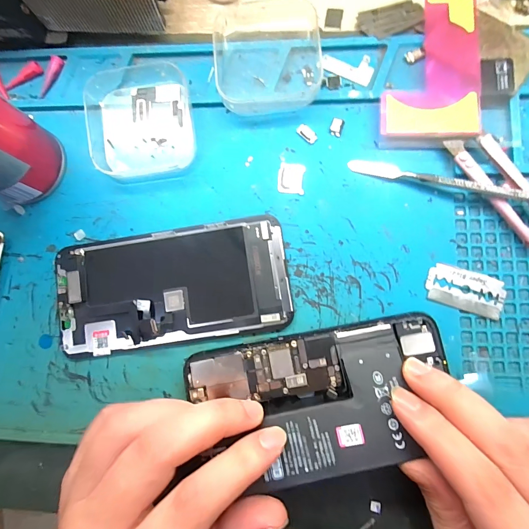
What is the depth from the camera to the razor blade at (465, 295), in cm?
17.8
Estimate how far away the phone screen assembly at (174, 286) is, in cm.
18.8
